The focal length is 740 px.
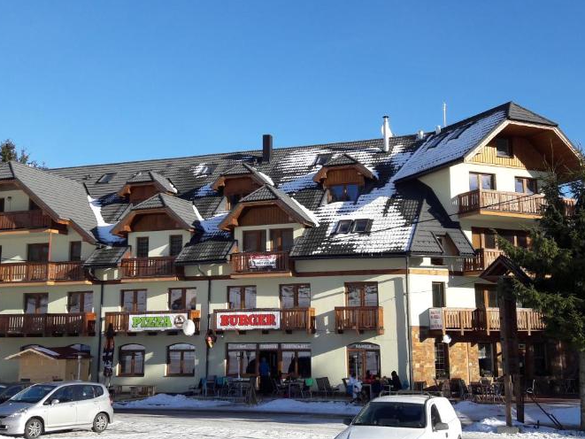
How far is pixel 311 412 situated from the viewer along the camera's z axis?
95.3 feet

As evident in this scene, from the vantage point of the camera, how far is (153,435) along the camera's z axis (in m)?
21.4

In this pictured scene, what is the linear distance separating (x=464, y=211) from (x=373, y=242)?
4478 millimetres

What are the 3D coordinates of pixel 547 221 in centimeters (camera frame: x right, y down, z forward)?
(810, 7, 2357)

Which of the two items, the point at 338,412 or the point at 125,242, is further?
the point at 125,242

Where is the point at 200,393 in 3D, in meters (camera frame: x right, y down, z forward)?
(-4.37, 8.25, 35.13)

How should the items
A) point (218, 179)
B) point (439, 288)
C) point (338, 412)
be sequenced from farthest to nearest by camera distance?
point (218, 179) → point (439, 288) → point (338, 412)

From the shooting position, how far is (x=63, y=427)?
69.8 feet

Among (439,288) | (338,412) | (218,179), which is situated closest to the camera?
(338,412)

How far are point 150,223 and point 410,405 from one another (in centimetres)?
2556

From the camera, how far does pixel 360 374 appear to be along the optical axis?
3357cm

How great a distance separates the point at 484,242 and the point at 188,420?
1703 cm

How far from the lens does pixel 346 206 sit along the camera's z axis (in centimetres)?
3715

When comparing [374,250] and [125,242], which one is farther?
[125,242]

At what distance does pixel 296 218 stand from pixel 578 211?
48.4ft

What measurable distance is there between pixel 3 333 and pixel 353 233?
1882cm

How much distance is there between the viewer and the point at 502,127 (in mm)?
34767

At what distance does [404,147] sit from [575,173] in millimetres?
19099

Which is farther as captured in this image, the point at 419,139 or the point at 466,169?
the point at 419,139

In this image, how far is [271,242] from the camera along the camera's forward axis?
36322mm

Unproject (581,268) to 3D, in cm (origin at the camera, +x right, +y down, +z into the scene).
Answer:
(872, 148, 2244)

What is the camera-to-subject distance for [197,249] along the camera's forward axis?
36.9 meters

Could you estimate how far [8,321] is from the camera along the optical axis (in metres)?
38.1
